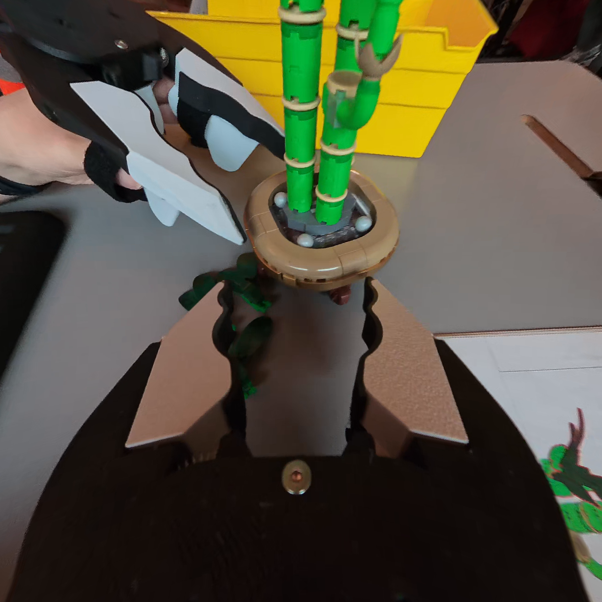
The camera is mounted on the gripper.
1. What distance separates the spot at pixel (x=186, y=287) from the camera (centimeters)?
19.4 centimeters.
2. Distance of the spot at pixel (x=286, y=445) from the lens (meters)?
0.143 meters.
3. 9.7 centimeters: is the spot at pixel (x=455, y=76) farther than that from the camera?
Yes.
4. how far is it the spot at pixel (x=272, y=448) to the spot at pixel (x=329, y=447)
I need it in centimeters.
3.2 centimeters.
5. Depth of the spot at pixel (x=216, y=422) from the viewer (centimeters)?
6.8 centimeters.
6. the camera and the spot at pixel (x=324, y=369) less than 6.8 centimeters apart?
No.
